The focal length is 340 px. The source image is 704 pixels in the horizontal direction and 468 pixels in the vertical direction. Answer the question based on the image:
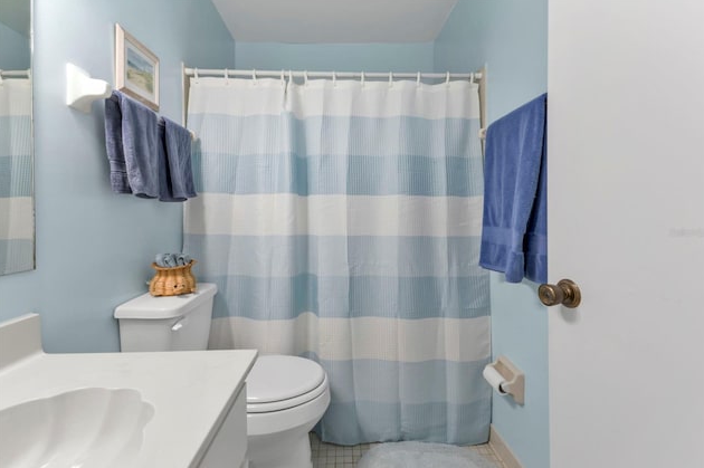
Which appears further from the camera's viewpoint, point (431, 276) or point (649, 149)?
point (431, 276)

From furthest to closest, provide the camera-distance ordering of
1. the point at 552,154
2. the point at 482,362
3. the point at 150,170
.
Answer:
the point at 482,362 → the point at 150,170 → the point at 552,154

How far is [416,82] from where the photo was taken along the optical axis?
1655 mm

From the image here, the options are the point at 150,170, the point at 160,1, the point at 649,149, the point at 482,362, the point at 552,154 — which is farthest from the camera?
the point at 482,362

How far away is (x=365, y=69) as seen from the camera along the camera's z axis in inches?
96.9

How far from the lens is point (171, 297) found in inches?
48.6

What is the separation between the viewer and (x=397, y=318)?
1657 mm

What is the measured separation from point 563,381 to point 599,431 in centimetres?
12

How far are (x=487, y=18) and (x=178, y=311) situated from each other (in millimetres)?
1793

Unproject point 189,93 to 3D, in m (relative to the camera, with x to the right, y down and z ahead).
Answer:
(-0.79, -0.68, 1.64)

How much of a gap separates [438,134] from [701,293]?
51.8 inches

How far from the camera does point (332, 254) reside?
1643mm

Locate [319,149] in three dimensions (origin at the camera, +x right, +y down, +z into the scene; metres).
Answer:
(-0.16, -0.41, 1.64)

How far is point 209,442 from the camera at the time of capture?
51cm

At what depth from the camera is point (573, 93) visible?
2.30 ft

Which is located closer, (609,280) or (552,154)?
(609,280)

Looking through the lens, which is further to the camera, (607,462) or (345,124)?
(345,124)

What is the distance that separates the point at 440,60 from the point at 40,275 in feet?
7.72

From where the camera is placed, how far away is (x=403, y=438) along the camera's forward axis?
1663 mm

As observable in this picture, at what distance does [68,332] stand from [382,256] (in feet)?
3.91

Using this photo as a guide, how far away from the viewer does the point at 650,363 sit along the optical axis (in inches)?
20.9

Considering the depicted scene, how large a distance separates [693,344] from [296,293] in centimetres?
143

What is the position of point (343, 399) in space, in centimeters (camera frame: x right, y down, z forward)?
(-4, 80, 165)
